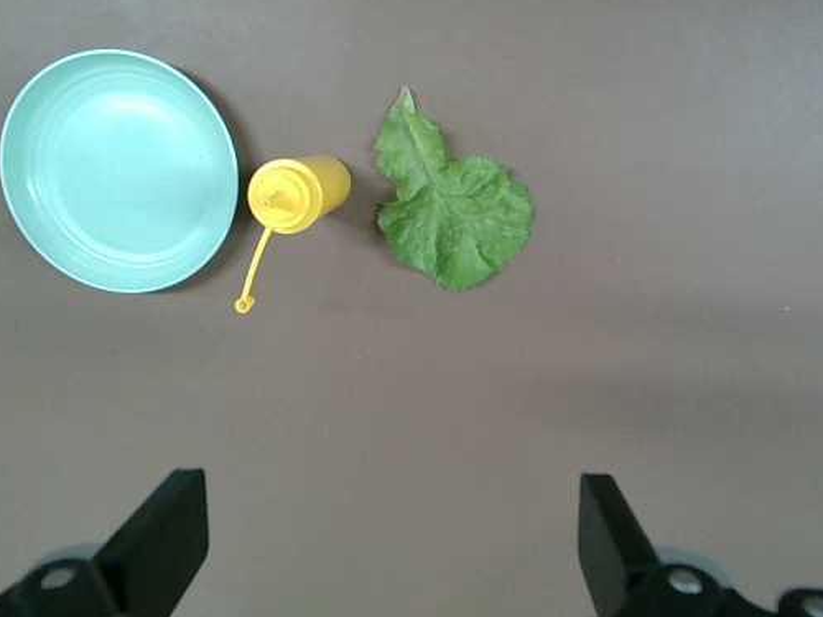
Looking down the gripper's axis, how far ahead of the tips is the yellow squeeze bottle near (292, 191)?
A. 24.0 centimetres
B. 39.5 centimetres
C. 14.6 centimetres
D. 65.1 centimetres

A. 24.0 centimetres

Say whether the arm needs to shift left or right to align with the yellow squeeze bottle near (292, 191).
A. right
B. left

B. left

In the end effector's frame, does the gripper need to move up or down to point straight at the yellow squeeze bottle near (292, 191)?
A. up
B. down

A. up

